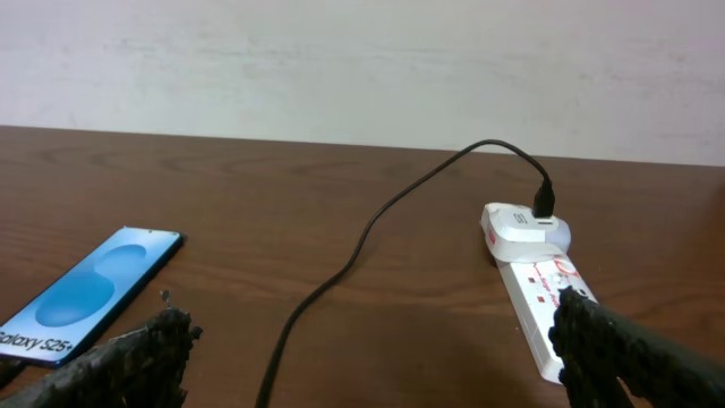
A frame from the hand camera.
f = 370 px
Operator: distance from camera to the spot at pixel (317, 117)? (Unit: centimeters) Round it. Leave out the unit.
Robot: 59
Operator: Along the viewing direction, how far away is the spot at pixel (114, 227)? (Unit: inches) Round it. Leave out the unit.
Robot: 16
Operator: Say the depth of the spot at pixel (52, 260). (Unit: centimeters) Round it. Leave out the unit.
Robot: 35
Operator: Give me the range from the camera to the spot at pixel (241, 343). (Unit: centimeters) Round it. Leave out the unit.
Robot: 28
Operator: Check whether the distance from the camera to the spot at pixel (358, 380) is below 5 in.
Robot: nope
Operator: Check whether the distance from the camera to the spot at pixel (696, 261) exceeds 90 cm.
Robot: nope
